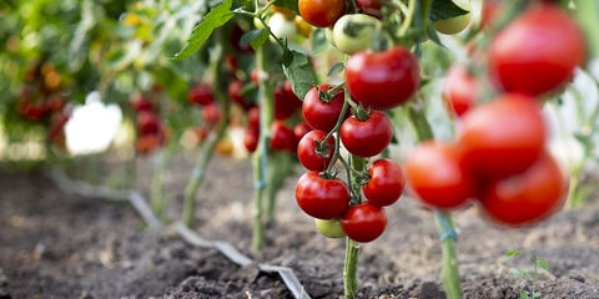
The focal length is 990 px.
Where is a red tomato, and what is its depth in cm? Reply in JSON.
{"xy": [537, 51], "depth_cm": 71.1}
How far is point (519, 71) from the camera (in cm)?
71.8
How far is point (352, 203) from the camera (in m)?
0.975
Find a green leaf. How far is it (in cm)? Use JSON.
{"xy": [300, 74], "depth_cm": 102.6}
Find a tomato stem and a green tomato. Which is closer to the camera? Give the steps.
Tomato stem: at (211, 140), depth: about 162.2 cm
Green tomato: at (355, 33), depth: about 88.8 cm
Compare the depths: 88.8 < 162.2
Closer to the camera: green tomato
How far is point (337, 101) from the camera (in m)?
0.954
